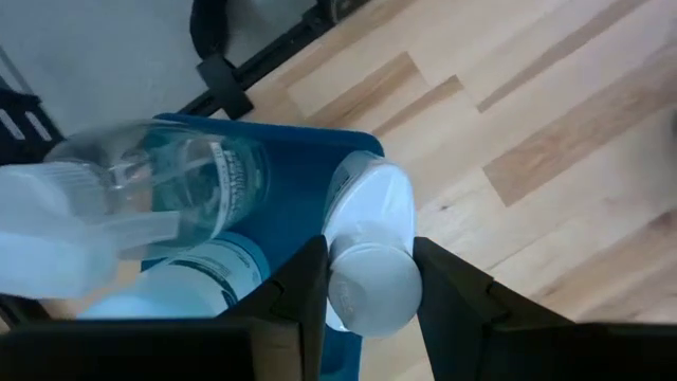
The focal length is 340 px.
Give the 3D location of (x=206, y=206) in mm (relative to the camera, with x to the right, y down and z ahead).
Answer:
(-73, 8, 190)

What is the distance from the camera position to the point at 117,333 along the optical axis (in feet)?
0.11

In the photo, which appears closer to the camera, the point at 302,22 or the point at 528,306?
the point at 528,306

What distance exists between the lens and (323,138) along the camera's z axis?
0.28 metres

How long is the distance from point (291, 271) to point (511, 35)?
334 millimetres

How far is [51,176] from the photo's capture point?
115 millimetres

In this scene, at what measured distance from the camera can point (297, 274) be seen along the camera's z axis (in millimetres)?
77

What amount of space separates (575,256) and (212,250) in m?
0.34

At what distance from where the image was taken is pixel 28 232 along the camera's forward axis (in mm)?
113

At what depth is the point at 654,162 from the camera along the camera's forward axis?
32.6 centimetres

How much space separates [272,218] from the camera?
335 mm

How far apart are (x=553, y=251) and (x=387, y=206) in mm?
303

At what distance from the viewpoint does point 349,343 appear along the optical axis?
0.33 metres

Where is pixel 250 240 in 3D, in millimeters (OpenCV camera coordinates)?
(-85, 46, 330)

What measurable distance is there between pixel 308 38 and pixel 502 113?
0.20 metres

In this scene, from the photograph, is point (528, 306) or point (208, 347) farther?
point (528, 306)

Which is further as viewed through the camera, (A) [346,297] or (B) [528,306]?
(A) [346,297]
